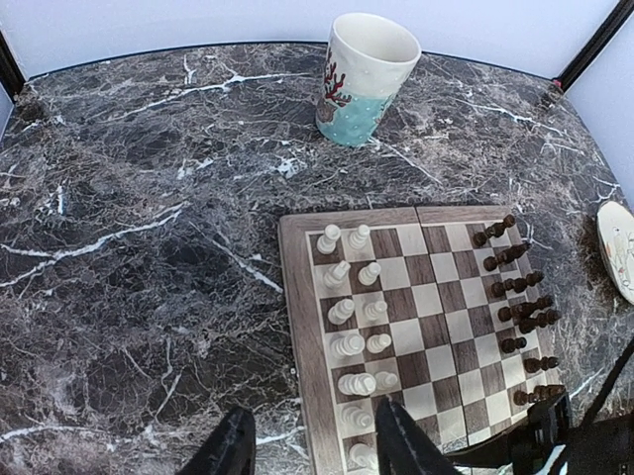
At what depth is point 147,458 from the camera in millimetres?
231

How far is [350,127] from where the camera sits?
0.364 m

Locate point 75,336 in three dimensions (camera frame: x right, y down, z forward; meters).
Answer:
(-0.221, 0.093, 0.261)

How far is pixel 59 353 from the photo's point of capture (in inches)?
9.89

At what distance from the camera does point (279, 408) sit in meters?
0.271

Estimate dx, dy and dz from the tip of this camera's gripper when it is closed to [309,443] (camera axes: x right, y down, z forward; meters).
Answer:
(-0.002, 0.113, 0.151)

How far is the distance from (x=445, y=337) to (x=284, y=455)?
181mm

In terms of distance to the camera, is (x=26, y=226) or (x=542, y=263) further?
(x=542, y=263)

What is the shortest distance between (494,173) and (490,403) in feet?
1.018

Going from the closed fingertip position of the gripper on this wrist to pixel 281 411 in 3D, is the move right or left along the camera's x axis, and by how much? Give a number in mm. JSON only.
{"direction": "left", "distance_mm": 26}

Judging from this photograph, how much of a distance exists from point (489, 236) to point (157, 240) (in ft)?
1.118

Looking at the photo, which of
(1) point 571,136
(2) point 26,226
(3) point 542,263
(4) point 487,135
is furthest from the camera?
(1) point 571,136

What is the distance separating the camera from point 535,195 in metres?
0.430

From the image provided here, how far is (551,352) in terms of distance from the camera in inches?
11.92

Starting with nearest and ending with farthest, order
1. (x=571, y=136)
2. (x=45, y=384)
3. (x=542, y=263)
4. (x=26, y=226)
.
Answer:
(x=45, y=384), (x=26, y=226), (x=542, y=263), (x=571, y=136)

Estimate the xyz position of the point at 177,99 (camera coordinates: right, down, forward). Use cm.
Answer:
(-16.8, -18.0, 39.2)

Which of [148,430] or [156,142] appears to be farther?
[156,142]

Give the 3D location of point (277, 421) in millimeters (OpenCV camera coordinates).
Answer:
(-26, 158, 266)

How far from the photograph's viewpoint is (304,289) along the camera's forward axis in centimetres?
29.3

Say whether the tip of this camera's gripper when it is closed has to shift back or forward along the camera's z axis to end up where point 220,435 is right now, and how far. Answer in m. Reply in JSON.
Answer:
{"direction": "back", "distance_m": 0.020}

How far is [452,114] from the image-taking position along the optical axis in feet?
1.526

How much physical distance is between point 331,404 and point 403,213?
200 millimetres

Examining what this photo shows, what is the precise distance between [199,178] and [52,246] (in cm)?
18.1

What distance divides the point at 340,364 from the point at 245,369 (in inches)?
3.27

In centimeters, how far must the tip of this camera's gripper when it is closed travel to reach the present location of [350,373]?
18.9

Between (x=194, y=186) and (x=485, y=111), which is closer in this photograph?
(x=194, y=186)

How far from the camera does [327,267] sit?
1.002ft
